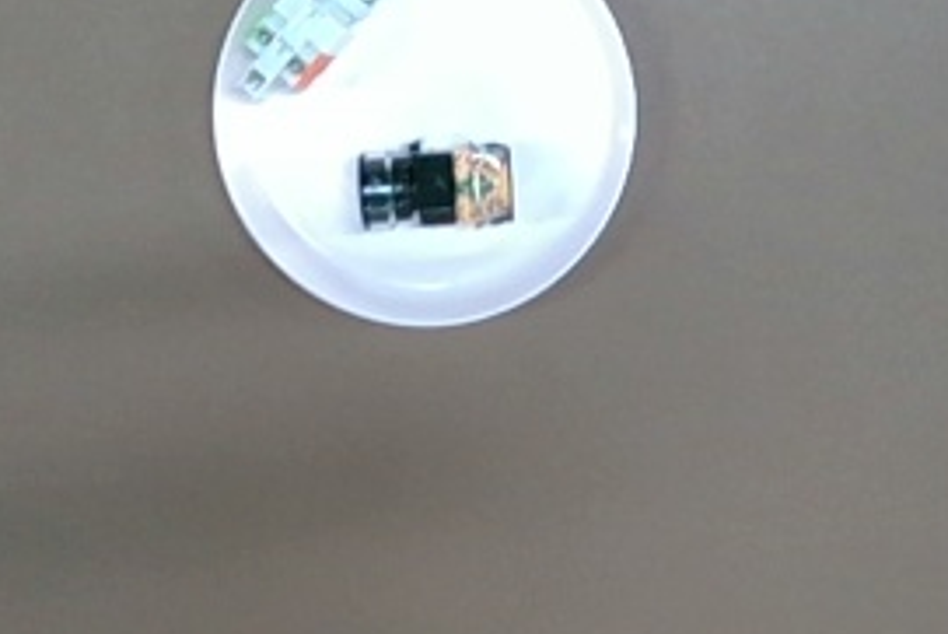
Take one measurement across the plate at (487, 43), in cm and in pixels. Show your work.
Actual size ≈ 18.4 cm
Edges: (215, 112), (634, 112)
Size in the image = 634 − 215 = 419 px
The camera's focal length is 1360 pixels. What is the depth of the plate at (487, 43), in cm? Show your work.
Distance from the camera = focal length × actual size ÷ size in the image = 1360 × 18.4 ÷ 419 = 59.7 cm
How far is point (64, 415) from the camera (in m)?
0.634
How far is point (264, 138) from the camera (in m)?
0.603
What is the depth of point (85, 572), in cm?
64.7
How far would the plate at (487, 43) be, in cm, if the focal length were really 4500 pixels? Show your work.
Distance from the camera = focal length × actual size ÷ size in the image = 4500 × 18.4 ÷ 419 = 197.6 cm
